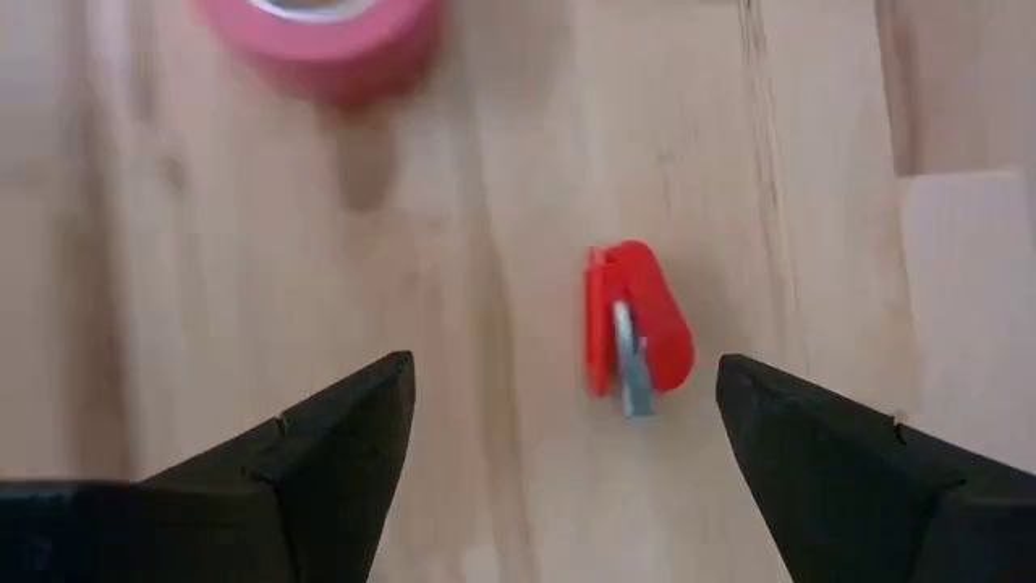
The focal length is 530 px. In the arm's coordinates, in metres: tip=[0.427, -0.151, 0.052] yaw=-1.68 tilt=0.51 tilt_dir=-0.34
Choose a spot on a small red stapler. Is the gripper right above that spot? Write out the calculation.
Small red stapler: pixel (635, 332)
Spot straight below the gripper: (541, 383)
Error right in the image ≈ 0.019 m
Error up in the image ≈ 0.013 m
Image right, in the arm's axes = (cos(yaw), sin(yaw)) = (cos(-1.68), sin(-1.68)) = (-0.109, -0.994)
Image up, in the arm's axes = (-sin(yaw), cos(yaw)) = (0.994, -0.109)
Move = error right · image right + error up · image up = 0.019 · (-0.109, -0.994) + 0.013 · (0.994, -0.109) = (0.011, -0.020) m
New position = tip + move = (0.427, -0.151) + (0.011, -0.020) = (0.438, -0.171) m
Distance to move = √(0.011² + (-0.020)²) = 0.023 m
Lined up (within 0.02 m)? 0.023 ≥ 0.02, so no
